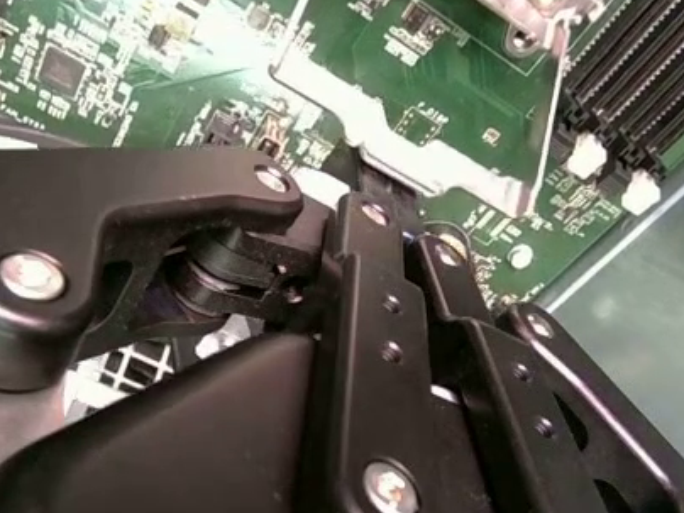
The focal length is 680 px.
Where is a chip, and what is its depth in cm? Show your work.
Pixel: (60, 71)
Endpoints: (41, 62), (81, 80)
Size in the image = √((81 − 41)² + (80 − 62)²) = 44 px
Physical size ≈ 1.1 cm
Depth = focal length × physical size ÷ size in the image = 680 × 1.1 ÷ 44 = 17.0 cm
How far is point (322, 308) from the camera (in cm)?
10.8
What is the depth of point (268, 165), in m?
0.123
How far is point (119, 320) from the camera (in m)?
0.103
